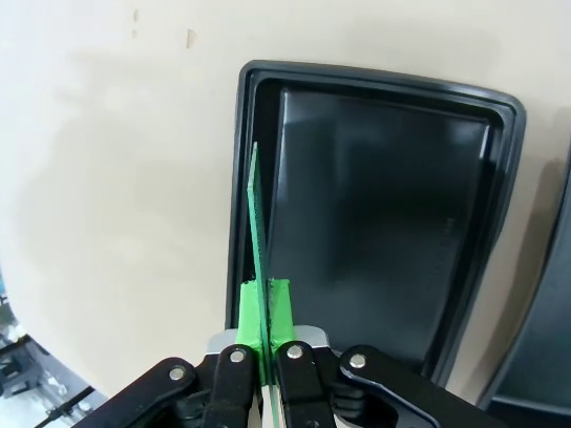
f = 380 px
Operator: Tell me the distance between the camera and the spot at column 48, row 12.
A: 0.069 metres
B: 0.283 metres
C: 0.139 metres
Robot: B
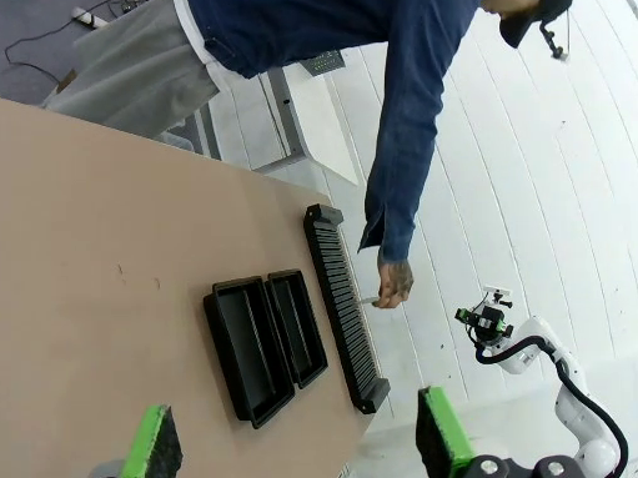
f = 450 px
Operator: Tell me the distance between the camera and the table at column 25, row 248.
A: 0.165 metres
B: 0.642 metres
C: 1.265 metres
D: 0.326 metres
Robot: D
